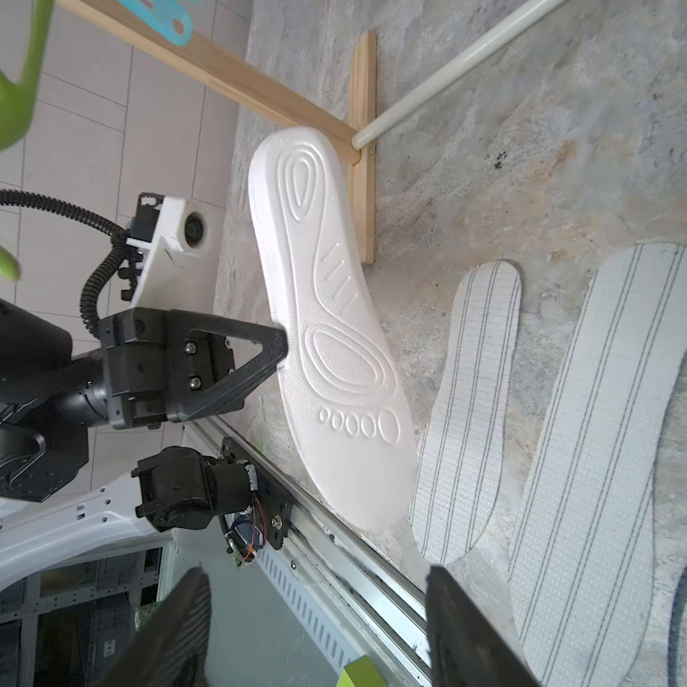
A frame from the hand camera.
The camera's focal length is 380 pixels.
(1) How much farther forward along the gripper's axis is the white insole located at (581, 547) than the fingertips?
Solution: Around 10 cm to go.
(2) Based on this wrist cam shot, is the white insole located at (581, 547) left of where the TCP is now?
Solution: No
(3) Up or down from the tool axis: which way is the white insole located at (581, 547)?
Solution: Shift down.
